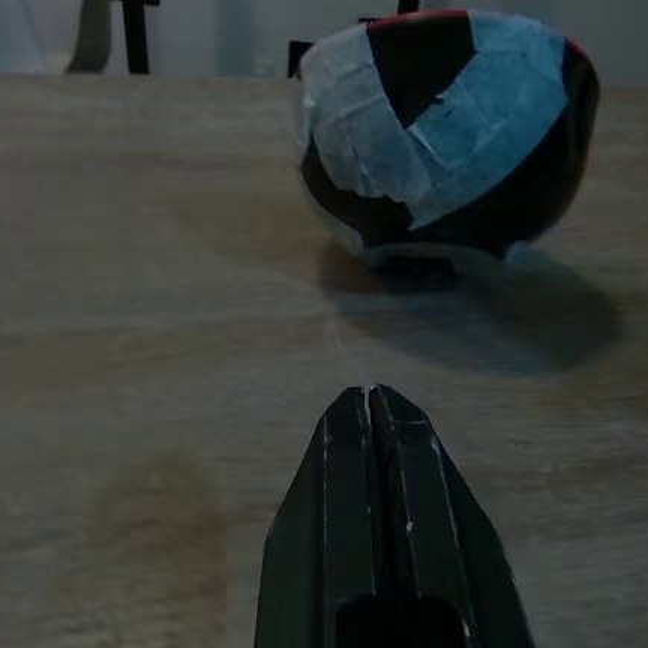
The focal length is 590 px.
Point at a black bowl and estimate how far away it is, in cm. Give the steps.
Pixel: (444, 126)
Edges: (442, 10), (456, 248)
Span in pixels = √((456 - 442)² + (248 - 10)²) = 238 px
Physical span ≈ 7.3 cm
Depth = focal length · physical span / span in pixels = 590 · 7.3 / 238 = 18.1 cm
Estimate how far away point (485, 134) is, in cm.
17.2
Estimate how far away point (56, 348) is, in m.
0.171
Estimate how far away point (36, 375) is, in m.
0.160
